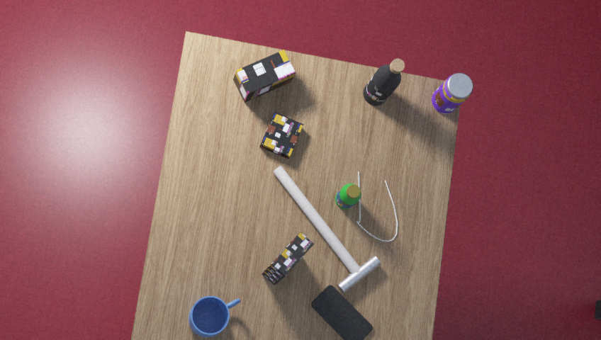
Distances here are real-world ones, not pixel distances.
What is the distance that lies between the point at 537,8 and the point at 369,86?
1383mm

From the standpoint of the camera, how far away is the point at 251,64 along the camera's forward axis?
2.682 metres

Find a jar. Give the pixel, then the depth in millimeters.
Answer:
[452,93], 2675 millimeters

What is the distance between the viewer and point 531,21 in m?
3.889

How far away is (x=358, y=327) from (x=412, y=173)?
38.8cm

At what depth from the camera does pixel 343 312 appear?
2.664 m

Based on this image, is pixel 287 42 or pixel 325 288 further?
pixel 287 42

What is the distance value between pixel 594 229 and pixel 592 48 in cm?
61.3

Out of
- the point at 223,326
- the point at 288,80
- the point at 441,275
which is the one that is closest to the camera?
the point at 223,326

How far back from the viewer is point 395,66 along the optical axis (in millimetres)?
2571

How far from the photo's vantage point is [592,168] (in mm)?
3812

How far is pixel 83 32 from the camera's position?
3.643m

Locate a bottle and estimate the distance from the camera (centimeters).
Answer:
(383, 83), 264.1 centimeters

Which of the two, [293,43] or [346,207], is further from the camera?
[293,43]

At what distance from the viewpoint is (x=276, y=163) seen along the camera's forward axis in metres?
2.722

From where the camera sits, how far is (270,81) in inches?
105.54

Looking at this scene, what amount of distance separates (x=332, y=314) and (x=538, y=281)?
4.089ft

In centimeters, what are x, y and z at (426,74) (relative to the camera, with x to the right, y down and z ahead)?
(40.7, -30.9, 379.1)

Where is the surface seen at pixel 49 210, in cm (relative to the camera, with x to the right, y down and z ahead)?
(-75.1, 12.2, 351.1)
